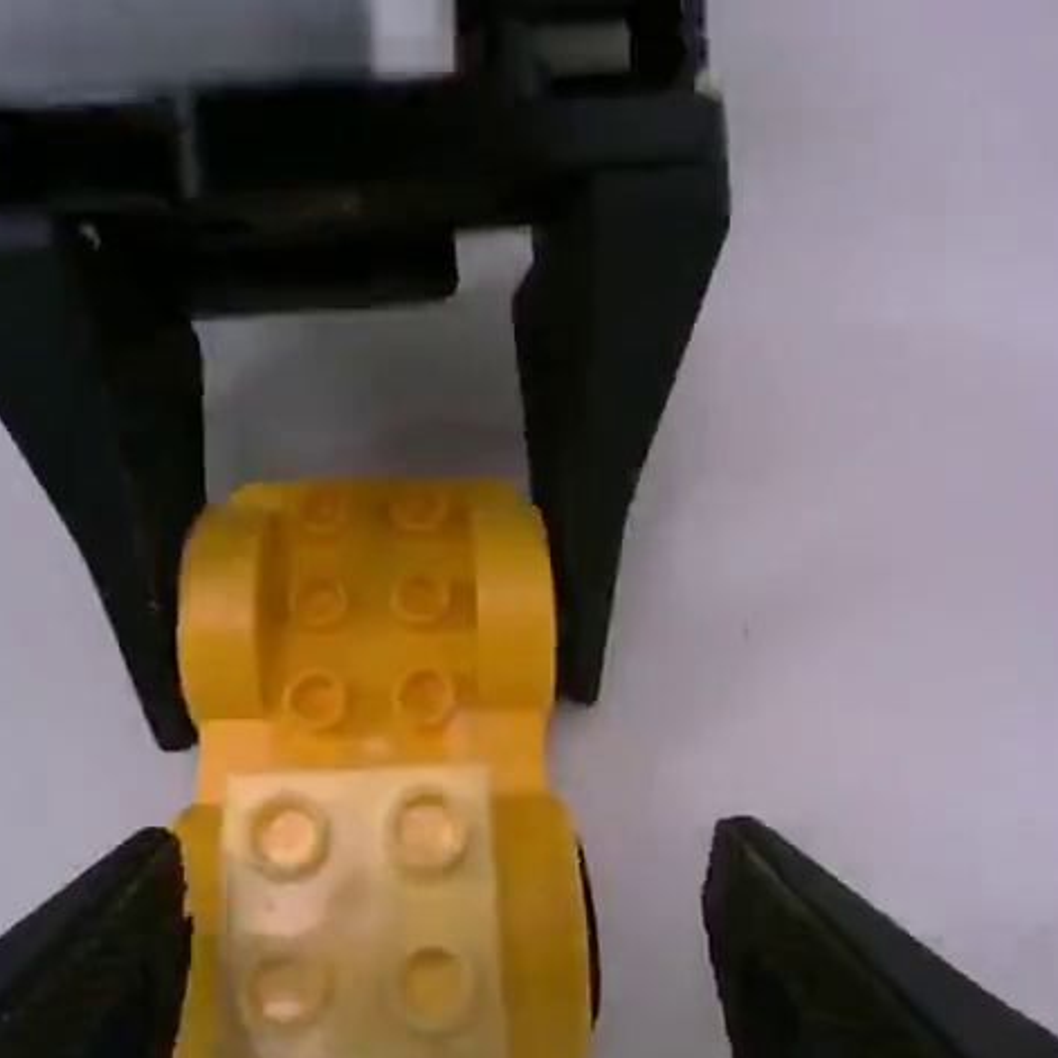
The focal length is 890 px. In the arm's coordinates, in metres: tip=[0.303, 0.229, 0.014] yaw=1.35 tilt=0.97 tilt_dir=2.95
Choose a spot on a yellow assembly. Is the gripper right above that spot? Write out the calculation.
Yellow assembly: at (389, 908)
Going straight down, the gripper lands at: (455, 887)
Error right in the image ≈ -0.009 m
Error up in the image ≈ -0.003 m
Image right, in the arm's axes = (cos(yaw), sin(yaw)) = (cos(1.35), sin(1.35)) = (0.219, 0.976)
Image up, in the arm's axes = (-sin(yaw), cos(yaw)) = (-0.976, 0.219)
Move = error right * image right + error up * image up = -0.009 * (0.219, 0.976) + (-0.003) * (-0.976, 0.219) = (0.001, -0.009) m
Target = tip + move = (0.303, 0.229) + (0.001, -0.009) = (0.304, 0.220) m
Length of the move = sqrt(0.001^2 + (-0.009)^2) = 0.009 m
Lined up (within 0.02 m)? 0.009 < 0.02, so yes
